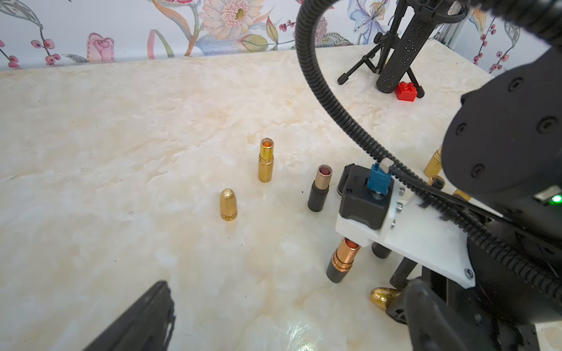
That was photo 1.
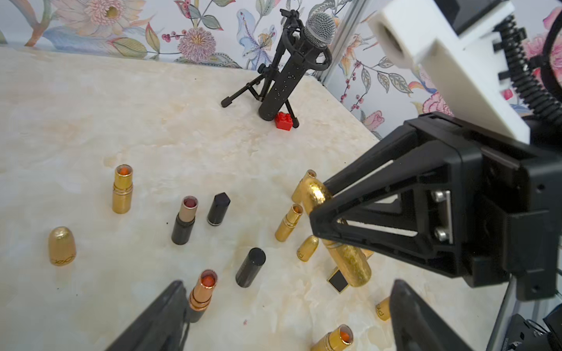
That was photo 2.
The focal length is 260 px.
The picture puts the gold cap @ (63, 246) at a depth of two hundred forty-seven millimetres.
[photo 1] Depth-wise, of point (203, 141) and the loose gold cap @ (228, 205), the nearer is the loose gold cap @ (228, 205).
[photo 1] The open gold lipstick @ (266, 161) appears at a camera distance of three hundred twenty-one millimetres.
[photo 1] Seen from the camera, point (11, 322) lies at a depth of two hundred thirty-six millimetres.
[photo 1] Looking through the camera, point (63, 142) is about three hundred fifty-six millimetres away.
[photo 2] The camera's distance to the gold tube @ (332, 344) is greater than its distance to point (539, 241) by one hundred sixty-nine millimetres.
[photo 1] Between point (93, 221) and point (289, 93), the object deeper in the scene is point (289, 93).
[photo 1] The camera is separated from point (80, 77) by four hundred forty-seven millimetres.
